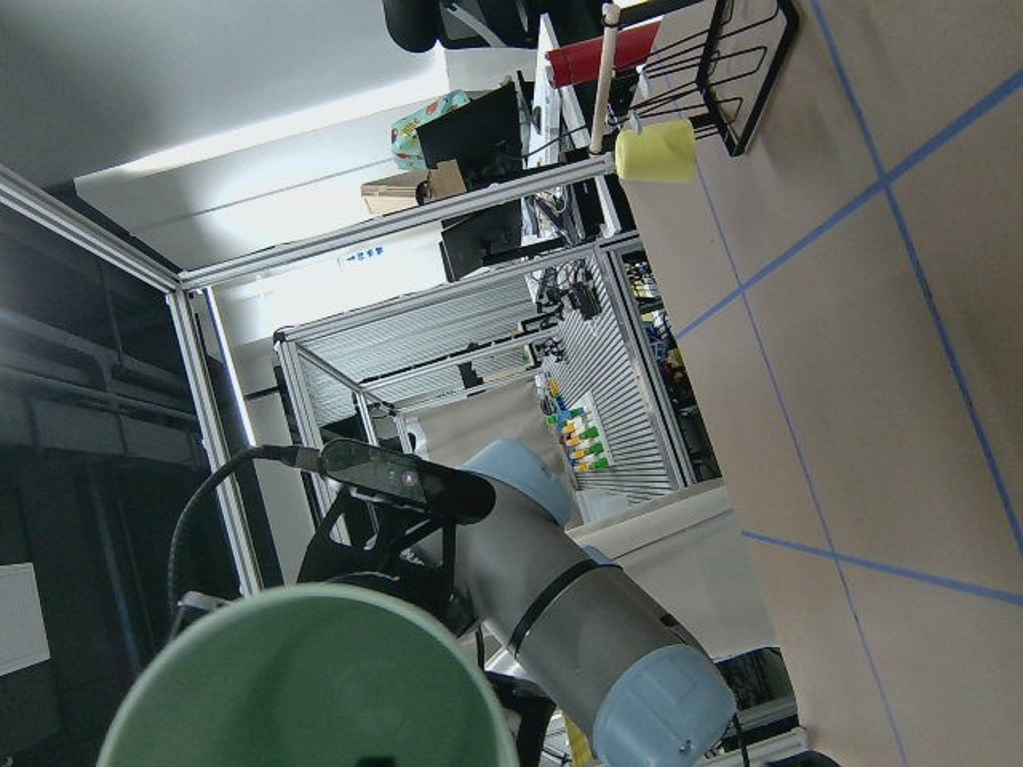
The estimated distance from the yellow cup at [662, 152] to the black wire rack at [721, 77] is 156 mm.
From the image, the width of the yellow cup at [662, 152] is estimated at 65 mm.
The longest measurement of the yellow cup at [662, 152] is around 93 mm.
